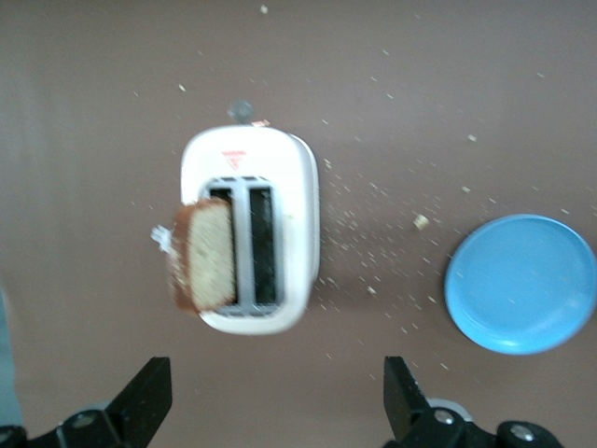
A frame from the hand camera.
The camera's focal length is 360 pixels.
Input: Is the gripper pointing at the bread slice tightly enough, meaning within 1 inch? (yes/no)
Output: No.
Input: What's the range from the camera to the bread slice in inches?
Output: 12.6
